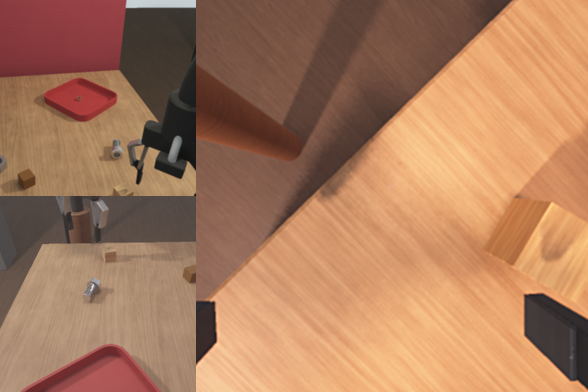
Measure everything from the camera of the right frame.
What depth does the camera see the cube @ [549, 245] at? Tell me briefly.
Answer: I'd estimate 5 inches.
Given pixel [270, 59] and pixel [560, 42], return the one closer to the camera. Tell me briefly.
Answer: Pixel [560, 42] is in front.
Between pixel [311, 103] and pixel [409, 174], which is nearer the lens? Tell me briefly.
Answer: The closer one is pixel [409, 174].
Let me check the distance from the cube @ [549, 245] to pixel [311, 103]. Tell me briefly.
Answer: Just about 36 inches.
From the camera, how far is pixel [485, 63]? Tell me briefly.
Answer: Roughly 6 inches from the viewpoint.
